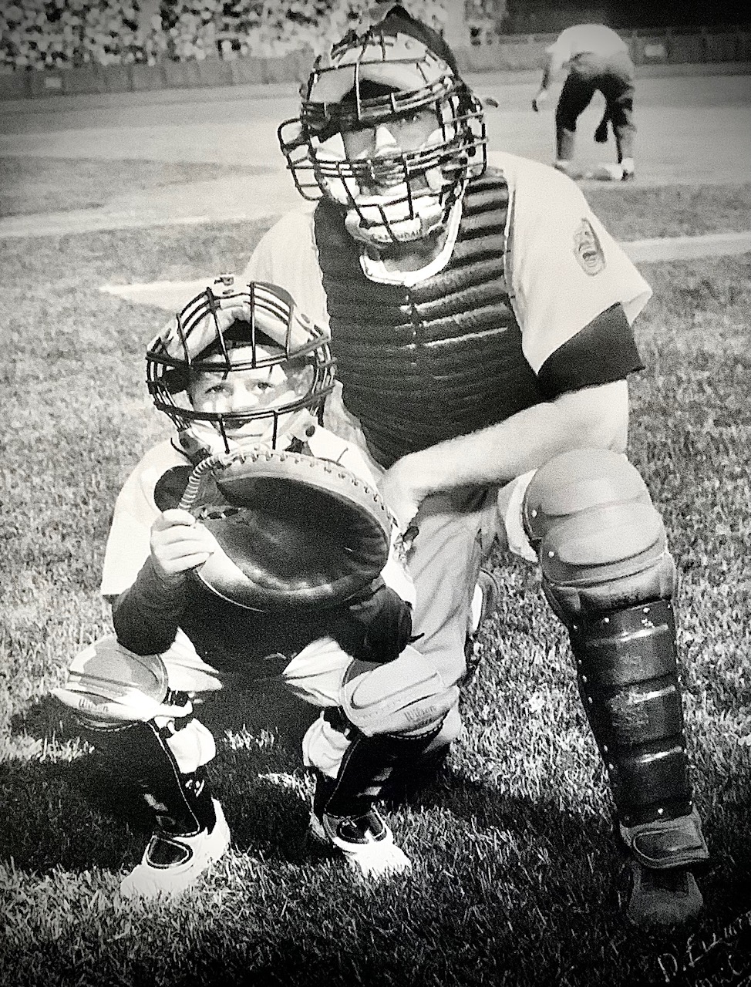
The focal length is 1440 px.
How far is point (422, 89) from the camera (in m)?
2.04
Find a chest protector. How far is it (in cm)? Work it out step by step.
Pixel: (427, 335)
Opposite edges: (418, 449), (471, 180)
Size in the image = sqrt((471 - 418)^2 + (449 - 180)^2) = 274 px
Actual size: about 41.5 cm
Depth = focal length * actual size / size in the image = 1440 * 41.5 / 274 = 218.1 cm
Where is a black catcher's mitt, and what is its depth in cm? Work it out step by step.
Pixel: (287, 528)
Opposite edges: (180, 503), (386, 556)
Size in the image = sqrt((386 - 180)^2 + (556 - 503)^2) = 213 px
Actual size: about 30.6 cm
Depth = focal length * actual size / size in the image = 1440 * 30.6 / 213 = 206.9 cm
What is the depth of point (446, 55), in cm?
209.4
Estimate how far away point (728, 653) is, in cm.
232.0
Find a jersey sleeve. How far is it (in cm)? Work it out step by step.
Pixel: (567, 274)
Opposite edges: (520, 160), (609, 379)
Size in the image = sqrt((609 - 520)^2 + (379 - 160)^2) = 236 px
Actual size: about 34.8 cm
Depth = focal length * actual size / size in the image = 1440 * 34.8 / 236 = 212.3 cm
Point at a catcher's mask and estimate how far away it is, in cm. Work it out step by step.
Pixel: (377, 102)
Opposite edges: (375, 25), (397, 243)
Size in the image = sqrt((397 - 375)^2 + (243 - 25)^2) = 219 px
Actual size: about 31.3 cm
Depth = focal length * actual size / size in the image = 1440 * 31.3 / 219 = 205.8 cm
